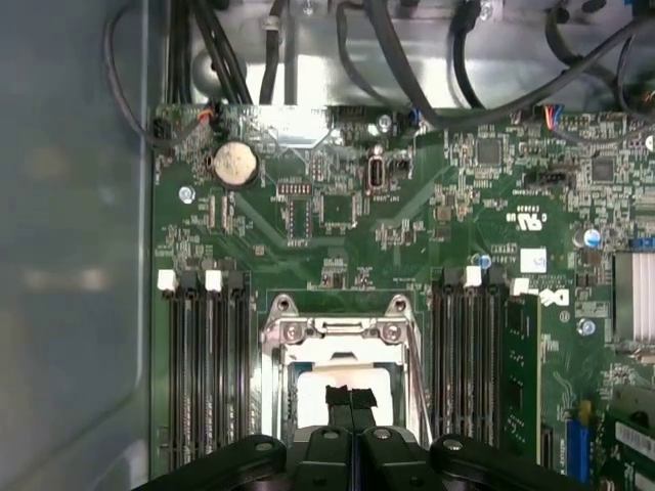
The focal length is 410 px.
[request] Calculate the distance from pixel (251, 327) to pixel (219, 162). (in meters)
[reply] 0.080 meters.
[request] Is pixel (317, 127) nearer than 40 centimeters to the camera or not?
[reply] Yes.
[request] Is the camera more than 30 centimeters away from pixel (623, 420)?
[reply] No.
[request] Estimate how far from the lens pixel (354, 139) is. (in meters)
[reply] 0.198 meters.
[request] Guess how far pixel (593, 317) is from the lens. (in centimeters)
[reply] 20.0 centimeters.
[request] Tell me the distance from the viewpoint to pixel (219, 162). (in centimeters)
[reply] 18.9 centimeters.
